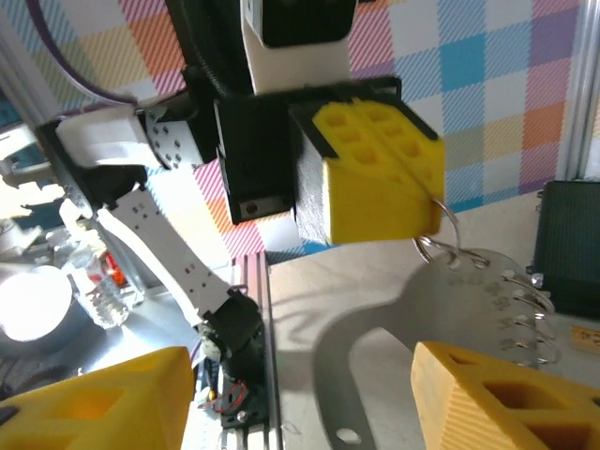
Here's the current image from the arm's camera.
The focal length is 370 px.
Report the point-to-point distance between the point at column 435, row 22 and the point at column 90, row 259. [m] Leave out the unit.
0.777
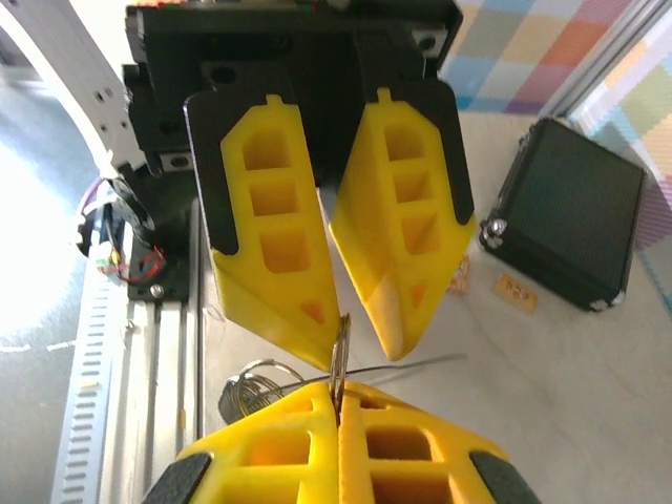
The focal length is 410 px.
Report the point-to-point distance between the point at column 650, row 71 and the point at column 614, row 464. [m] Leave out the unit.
0.636
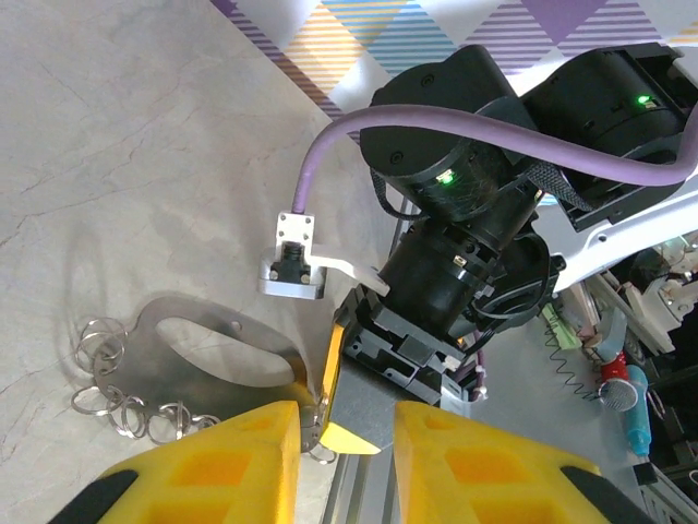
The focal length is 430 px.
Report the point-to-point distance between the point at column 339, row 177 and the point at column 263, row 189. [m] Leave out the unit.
0.135
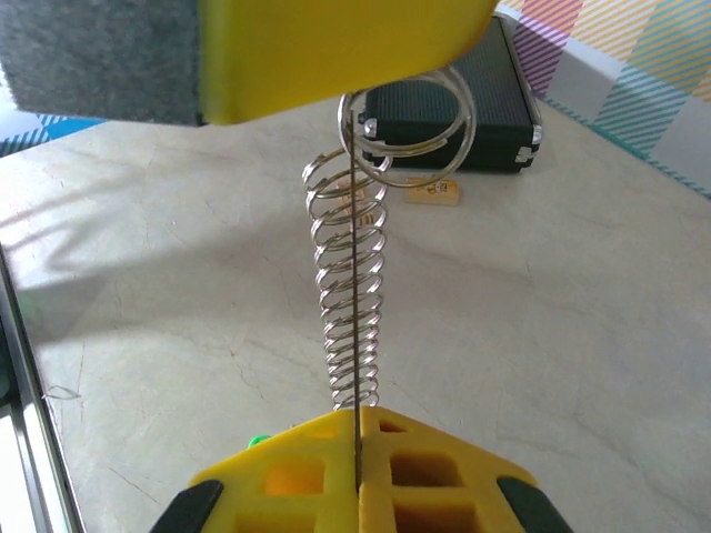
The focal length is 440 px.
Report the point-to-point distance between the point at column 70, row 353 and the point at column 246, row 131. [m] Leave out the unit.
0.349
